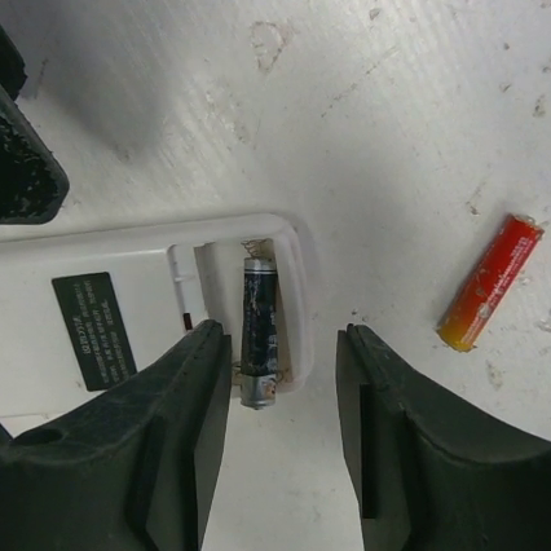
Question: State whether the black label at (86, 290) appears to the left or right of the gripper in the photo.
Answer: Left.

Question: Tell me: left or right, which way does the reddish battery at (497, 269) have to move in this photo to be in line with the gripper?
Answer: Left.

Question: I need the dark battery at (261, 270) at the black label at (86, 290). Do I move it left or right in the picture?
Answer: Left.

